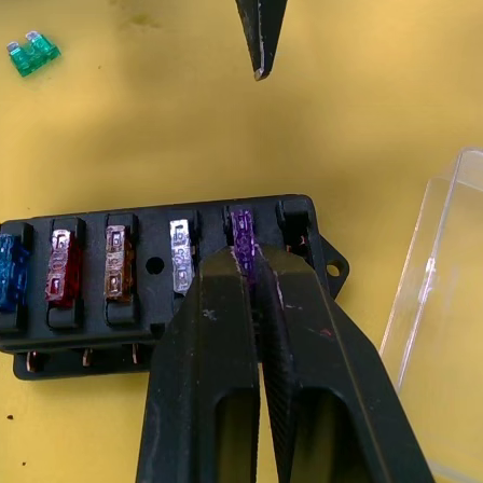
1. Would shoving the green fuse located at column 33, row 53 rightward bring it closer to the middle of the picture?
Yes.
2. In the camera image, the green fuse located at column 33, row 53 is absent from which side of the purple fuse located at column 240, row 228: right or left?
Right.
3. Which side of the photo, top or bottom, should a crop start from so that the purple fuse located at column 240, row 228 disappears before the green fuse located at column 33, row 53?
Bottom.
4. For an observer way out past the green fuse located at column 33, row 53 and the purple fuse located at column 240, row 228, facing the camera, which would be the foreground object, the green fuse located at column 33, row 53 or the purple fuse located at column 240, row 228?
The green fuse.
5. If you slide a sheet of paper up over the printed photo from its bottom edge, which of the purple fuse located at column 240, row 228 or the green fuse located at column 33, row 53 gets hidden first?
The purple fuse.
